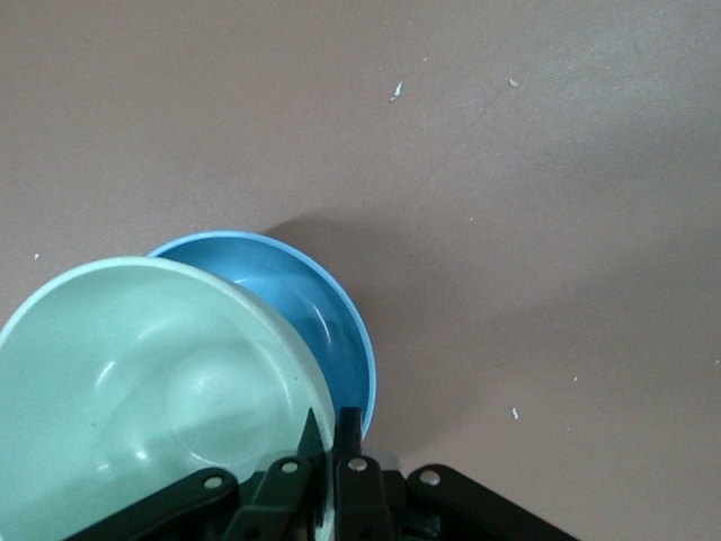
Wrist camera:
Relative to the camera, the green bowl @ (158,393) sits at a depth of 19.2 centimetres.
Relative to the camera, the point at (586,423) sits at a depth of 23.0 centimetres.
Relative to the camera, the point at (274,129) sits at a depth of 23.4 centimetres.
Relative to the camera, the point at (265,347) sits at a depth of 18.6 centimetres.
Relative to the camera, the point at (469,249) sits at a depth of 22.8 centimetres.
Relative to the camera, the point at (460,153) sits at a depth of 22.3 centimetres.
